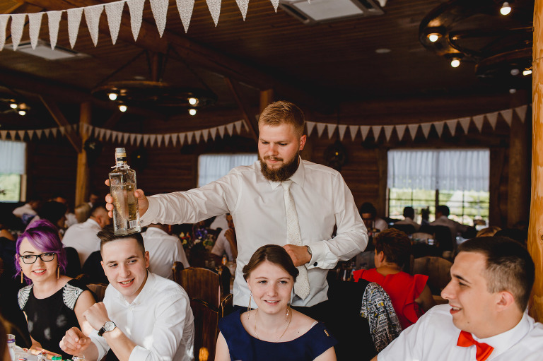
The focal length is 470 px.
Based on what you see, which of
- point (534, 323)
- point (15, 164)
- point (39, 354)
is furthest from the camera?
point (15, 164)

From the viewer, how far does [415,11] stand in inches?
211

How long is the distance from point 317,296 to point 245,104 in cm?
610

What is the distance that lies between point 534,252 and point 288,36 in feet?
16.2

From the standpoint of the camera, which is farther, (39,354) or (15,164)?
(15,164)

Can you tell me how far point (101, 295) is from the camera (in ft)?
9.81

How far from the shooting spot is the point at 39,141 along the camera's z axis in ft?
44.5

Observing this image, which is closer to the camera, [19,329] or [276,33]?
[19,329]

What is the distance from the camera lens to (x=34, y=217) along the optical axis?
24.4 ft

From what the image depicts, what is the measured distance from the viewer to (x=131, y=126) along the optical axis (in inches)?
564

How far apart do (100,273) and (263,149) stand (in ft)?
8.07

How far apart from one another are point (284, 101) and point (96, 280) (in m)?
2.63

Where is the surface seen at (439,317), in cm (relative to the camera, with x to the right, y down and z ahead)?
(67, 55, 187)

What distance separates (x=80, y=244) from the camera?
4.85 m

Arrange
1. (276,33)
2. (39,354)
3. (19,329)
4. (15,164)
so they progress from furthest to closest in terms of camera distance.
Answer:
(15,164), (276,33), (19,329), (39,354)

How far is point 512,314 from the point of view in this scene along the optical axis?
1602 millimetres

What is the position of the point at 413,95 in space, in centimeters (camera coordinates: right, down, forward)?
(307, -185, 1015)

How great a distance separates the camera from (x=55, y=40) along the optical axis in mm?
3232

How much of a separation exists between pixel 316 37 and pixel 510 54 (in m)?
2.81

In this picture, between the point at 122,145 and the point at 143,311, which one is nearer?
the point at 143,311

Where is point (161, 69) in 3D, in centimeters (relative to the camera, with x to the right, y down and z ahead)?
(-145, -147, 620)

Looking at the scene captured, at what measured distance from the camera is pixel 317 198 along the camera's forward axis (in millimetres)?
2316

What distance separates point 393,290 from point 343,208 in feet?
3.47
